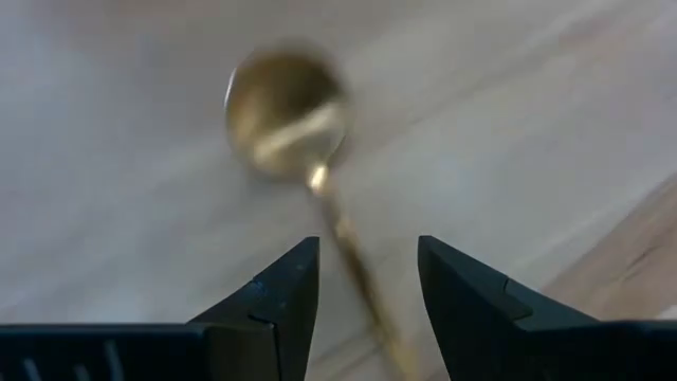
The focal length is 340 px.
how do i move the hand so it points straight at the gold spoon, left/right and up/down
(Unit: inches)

Left 1.1 inches; up 1.5 inches.

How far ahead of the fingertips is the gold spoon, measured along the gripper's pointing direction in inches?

0.8 inches.

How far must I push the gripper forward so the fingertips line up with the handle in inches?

0.6 inches.

